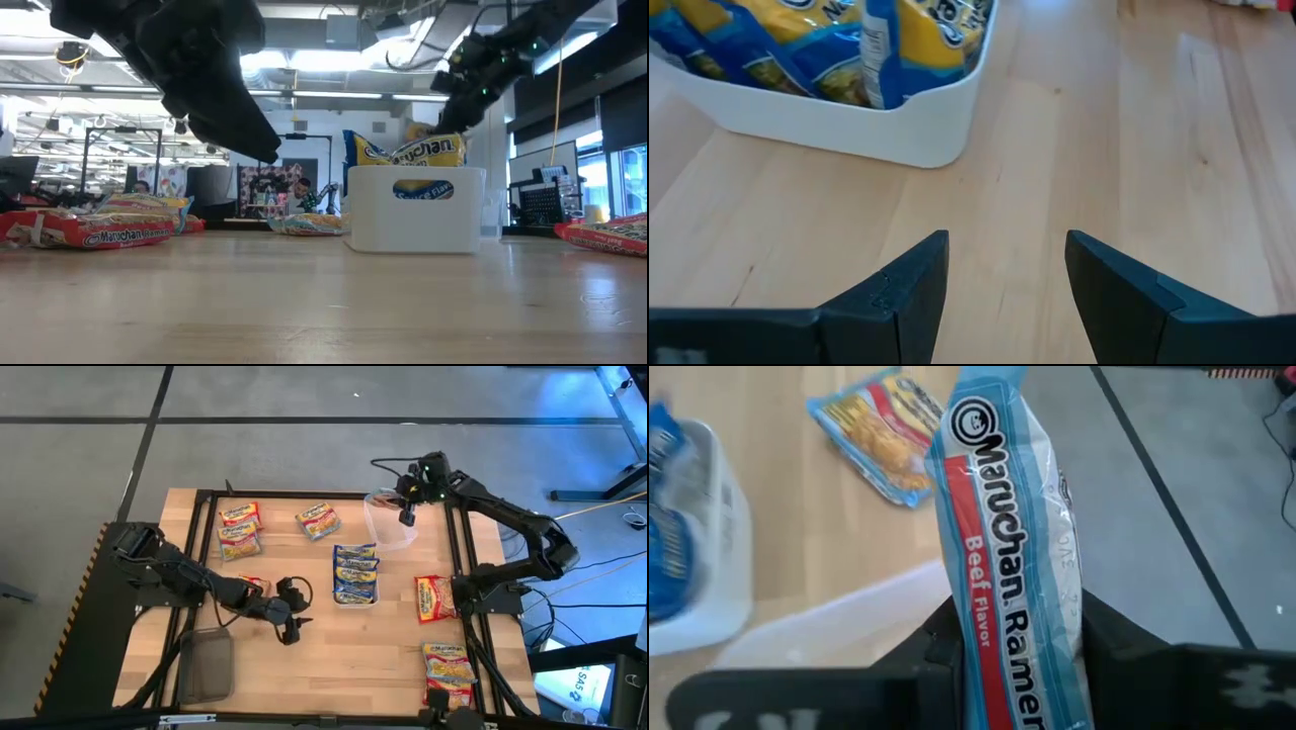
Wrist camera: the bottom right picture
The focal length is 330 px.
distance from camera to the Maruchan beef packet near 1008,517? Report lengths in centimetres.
7.1 centimetres
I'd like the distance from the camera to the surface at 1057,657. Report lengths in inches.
2.7 inches
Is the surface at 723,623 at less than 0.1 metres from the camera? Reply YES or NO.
NO
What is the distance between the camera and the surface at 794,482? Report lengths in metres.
0.300 metres
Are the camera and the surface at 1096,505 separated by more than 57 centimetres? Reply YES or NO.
YES
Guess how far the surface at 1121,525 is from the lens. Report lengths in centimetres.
120.2 centimetres
